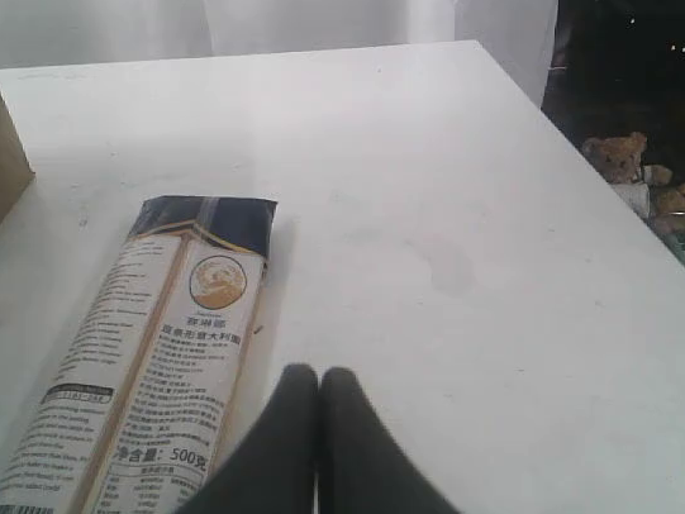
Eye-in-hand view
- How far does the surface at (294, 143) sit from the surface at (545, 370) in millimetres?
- 284 mm
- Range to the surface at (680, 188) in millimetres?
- 1432 mm
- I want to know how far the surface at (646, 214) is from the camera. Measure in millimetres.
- 1394 mm
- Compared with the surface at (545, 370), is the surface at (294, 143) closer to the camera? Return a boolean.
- False
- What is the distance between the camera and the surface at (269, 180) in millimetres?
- 467 mm
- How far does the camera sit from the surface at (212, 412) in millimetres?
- 275 mm
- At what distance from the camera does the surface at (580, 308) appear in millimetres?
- 352 mm
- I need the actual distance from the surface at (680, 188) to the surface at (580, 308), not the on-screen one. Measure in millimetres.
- 1260 mm
